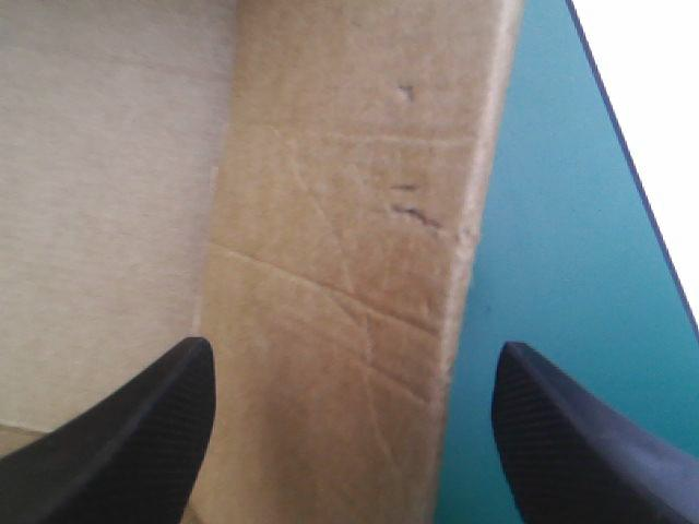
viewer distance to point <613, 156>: 20.5 cm
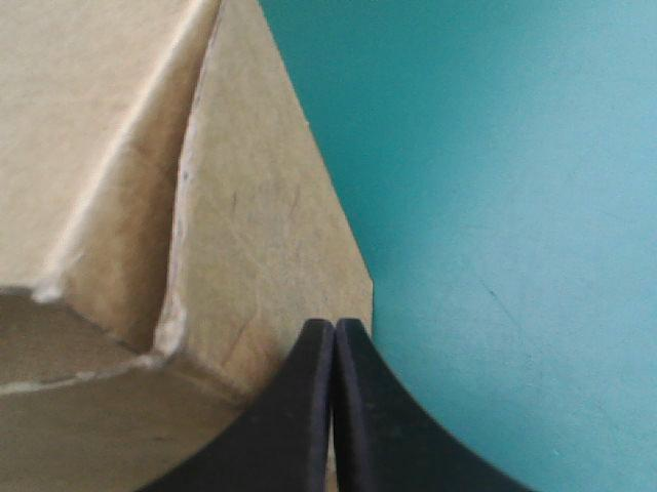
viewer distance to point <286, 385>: 8.7 cm
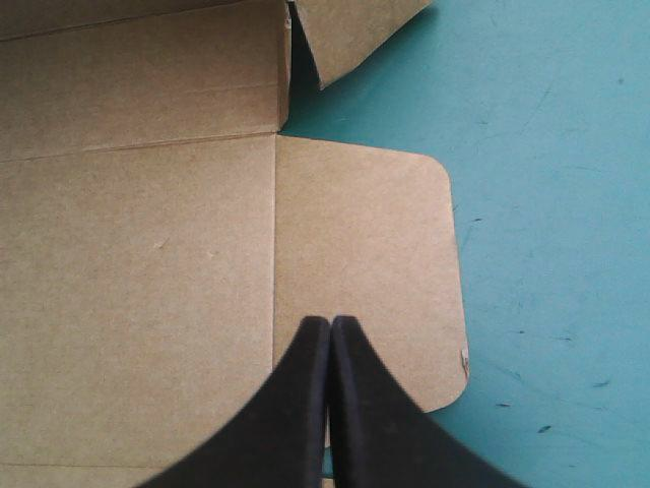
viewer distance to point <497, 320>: 24.2 cm
